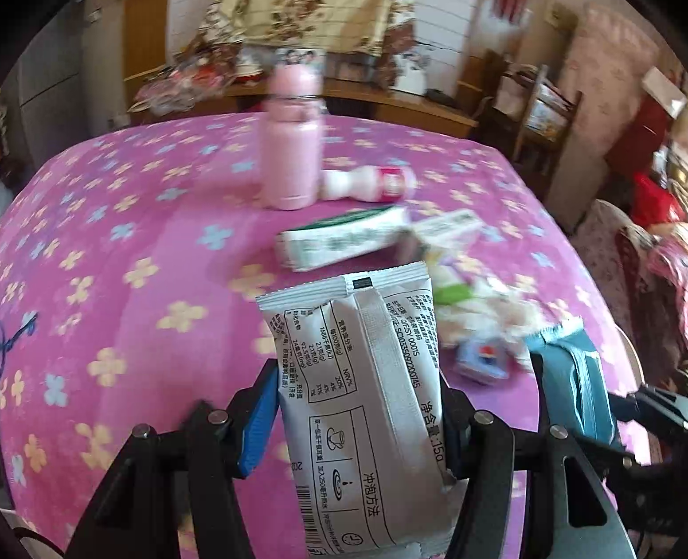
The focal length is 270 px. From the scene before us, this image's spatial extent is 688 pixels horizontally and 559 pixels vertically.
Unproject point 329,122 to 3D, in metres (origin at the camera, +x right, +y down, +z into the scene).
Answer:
(-0.034, -0.364, 0.556)

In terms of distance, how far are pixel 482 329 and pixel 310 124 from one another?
252 millimetres

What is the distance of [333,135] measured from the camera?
0.50m

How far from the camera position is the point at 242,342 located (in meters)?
0.20

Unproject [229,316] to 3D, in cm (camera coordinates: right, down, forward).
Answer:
(-9.6, 3.0, 21.3)

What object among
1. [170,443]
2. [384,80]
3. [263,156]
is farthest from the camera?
[384,80]

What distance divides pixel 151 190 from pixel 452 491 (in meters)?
0.46

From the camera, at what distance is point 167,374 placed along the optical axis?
171 mm

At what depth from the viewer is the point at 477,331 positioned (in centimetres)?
20.5

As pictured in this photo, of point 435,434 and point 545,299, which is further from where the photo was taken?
point 545,299

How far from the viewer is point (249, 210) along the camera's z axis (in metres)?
0.31

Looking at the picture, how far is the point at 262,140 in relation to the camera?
25.4 cm

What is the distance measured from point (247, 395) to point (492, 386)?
8.22 inches

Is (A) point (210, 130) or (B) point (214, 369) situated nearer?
(B) point (214, 369)

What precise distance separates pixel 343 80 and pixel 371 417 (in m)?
1.65

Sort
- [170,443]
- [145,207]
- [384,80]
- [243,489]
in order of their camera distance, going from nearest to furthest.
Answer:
[170,443]
[243,489]
[145,207]
[384,80]

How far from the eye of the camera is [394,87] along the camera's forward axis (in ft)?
4.08

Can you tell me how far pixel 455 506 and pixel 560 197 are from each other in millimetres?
1865

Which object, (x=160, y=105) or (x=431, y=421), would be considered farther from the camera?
(x=160, y=105)

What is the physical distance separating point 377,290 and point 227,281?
0.17 metres

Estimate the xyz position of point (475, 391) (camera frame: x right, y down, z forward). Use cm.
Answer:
(11.2, 9.3, 19.7)

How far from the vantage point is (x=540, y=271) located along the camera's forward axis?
320 mm

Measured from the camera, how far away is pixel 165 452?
0.06m
